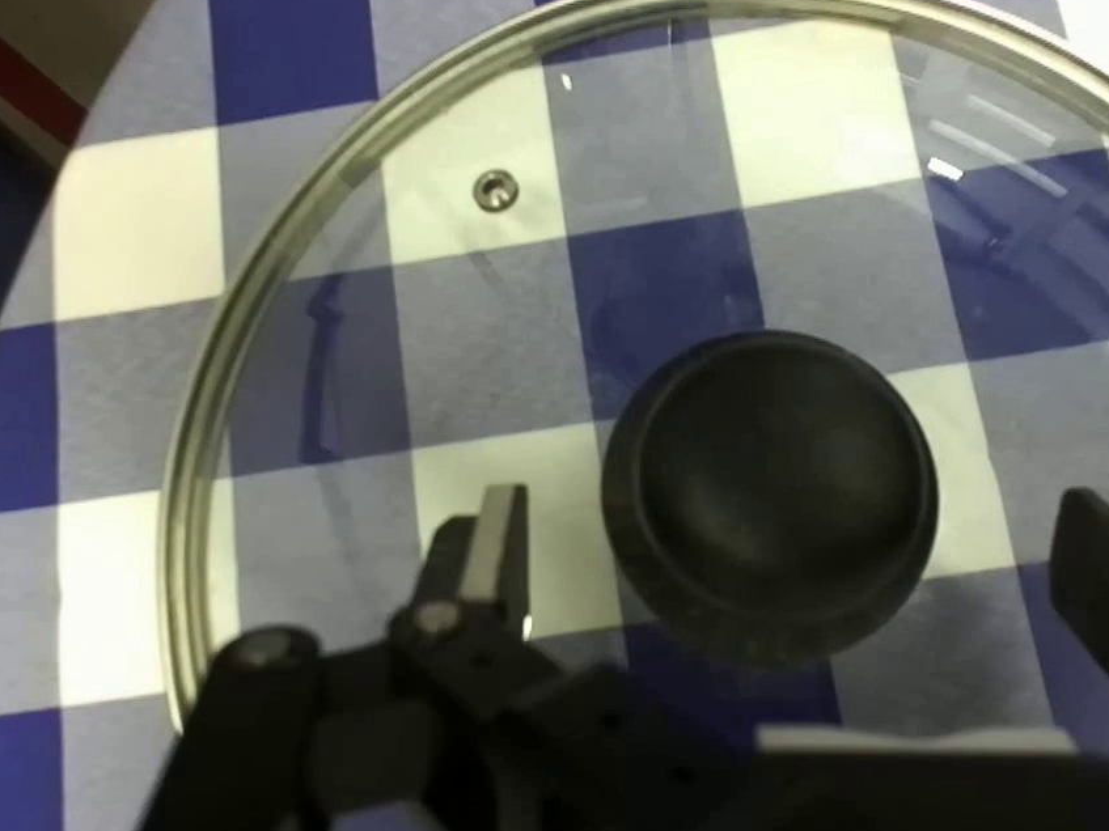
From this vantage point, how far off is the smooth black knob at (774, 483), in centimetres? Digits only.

15.1

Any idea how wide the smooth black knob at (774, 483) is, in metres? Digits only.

0.054

